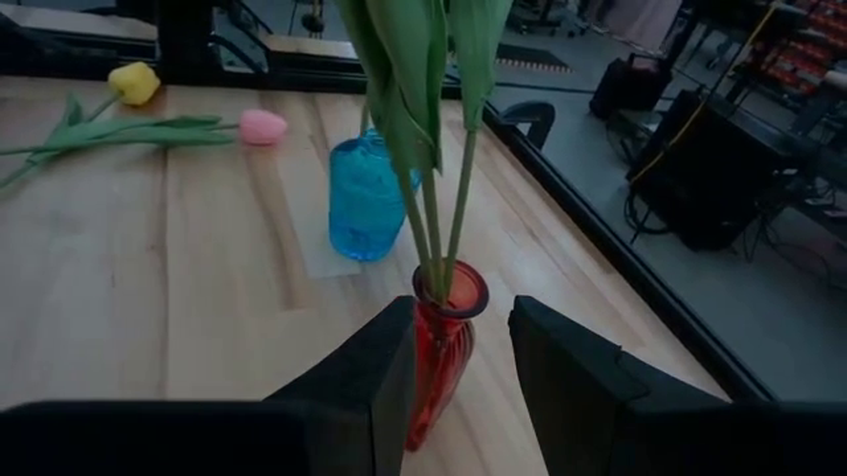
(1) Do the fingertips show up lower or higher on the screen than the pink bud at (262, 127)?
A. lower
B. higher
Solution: A
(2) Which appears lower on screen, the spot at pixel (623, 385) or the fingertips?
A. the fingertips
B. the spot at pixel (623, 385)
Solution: B
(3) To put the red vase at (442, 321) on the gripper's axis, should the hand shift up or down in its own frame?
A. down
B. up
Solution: A
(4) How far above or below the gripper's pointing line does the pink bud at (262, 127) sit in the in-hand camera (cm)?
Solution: Up by 1.1 cm
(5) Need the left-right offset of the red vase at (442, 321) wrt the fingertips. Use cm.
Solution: Left by 0.4 cm
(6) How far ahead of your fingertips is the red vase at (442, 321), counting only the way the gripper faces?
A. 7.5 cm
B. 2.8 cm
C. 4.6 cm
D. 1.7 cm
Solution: A
